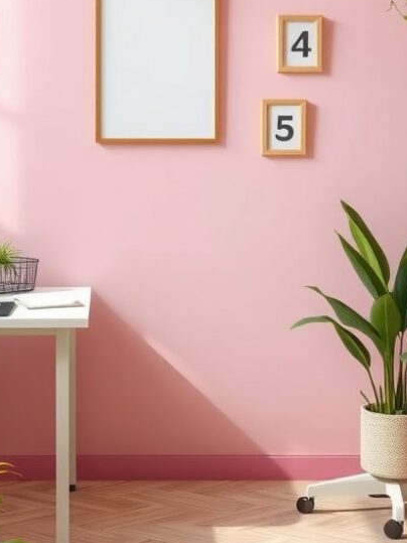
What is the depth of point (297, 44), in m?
4.160
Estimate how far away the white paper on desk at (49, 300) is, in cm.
357.8
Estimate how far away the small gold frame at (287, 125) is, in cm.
416.0
